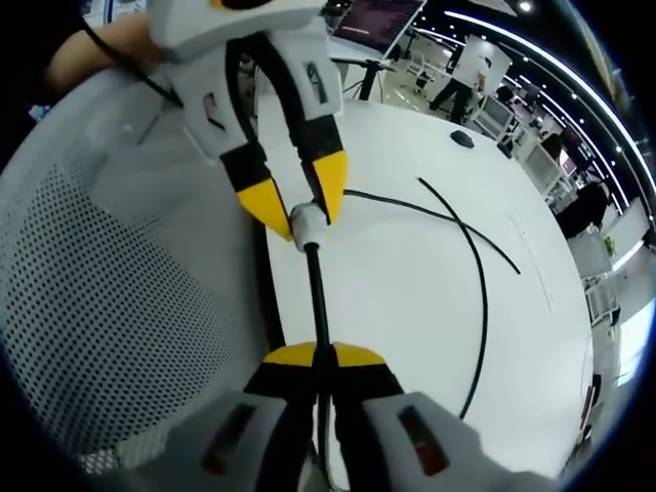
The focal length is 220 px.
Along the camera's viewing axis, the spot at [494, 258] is 30.6 centimetres out.
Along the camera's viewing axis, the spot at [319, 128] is 10.0 centimetres out.
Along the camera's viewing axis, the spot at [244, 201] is 10.1 centimetres out.
